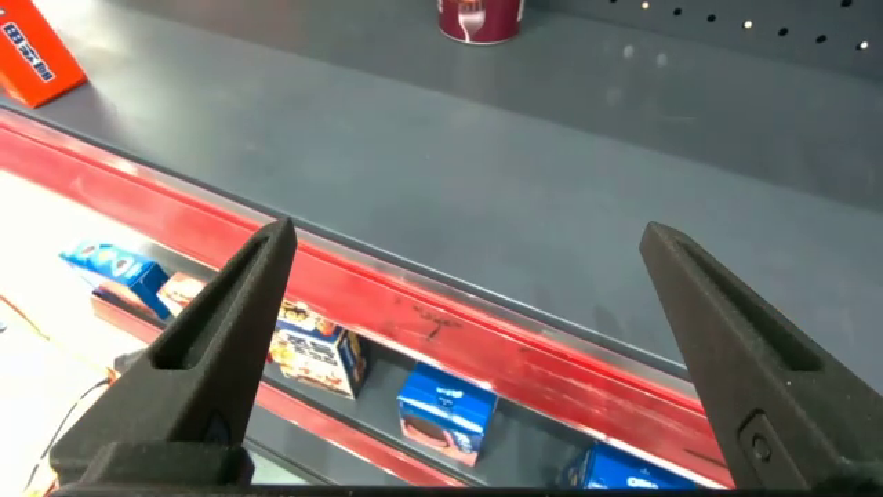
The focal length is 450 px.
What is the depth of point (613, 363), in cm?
21.3
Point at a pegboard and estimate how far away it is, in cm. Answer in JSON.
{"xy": [822, 33], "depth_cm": 38.7}
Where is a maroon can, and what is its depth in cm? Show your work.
Position in the image: (476, 21)
Edge pixels: (439, 22), (519, 22)
Size in pixels = 519 − 439 = 80 px
Actual size ≈ 7.4 cm
Depth = focal length × actual size / size in pixels = 450 × 7.4 / 80 = 41.6 cm
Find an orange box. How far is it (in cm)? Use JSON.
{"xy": [42, 73], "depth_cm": 31.4}
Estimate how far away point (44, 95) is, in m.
0.320
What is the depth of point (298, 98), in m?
0.347
